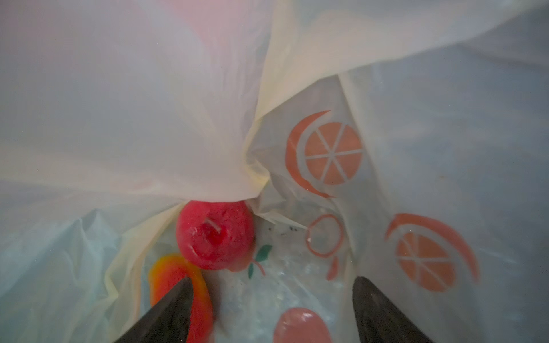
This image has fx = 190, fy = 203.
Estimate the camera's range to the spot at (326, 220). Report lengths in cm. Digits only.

15.2

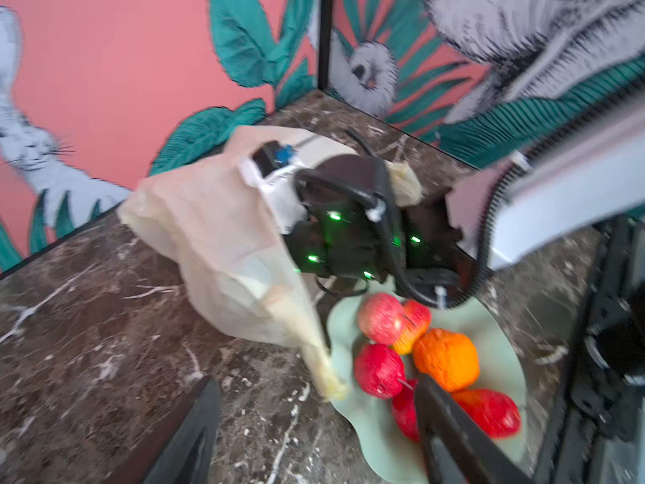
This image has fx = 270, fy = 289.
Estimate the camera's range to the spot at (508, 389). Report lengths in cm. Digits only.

31.6

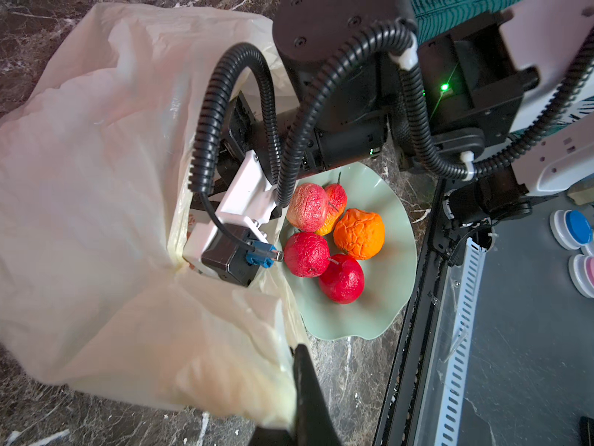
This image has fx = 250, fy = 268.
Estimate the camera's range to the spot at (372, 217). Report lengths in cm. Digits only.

33.7

